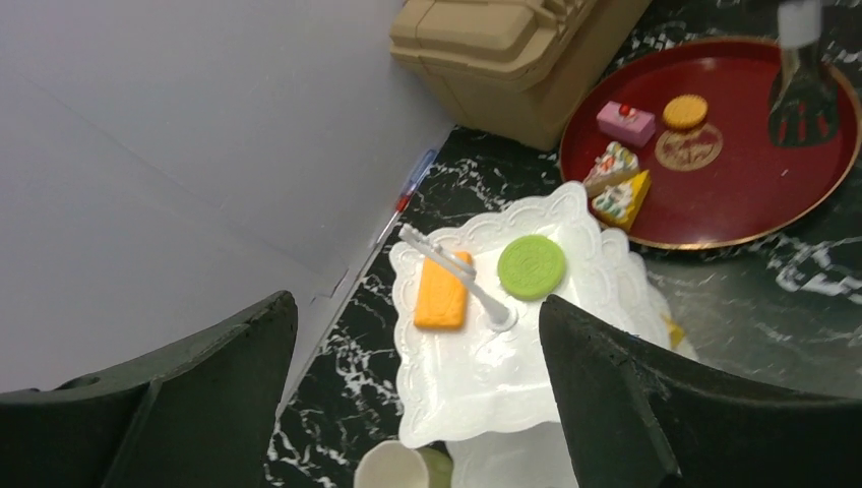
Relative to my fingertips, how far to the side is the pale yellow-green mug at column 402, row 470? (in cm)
left by 1.9
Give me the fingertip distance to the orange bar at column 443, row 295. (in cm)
15.2
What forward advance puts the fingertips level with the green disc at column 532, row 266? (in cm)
8.8
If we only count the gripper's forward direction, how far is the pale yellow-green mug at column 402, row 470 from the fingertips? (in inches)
1.2
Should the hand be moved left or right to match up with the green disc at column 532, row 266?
right
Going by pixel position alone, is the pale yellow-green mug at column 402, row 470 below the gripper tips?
yes
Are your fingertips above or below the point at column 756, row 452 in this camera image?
above
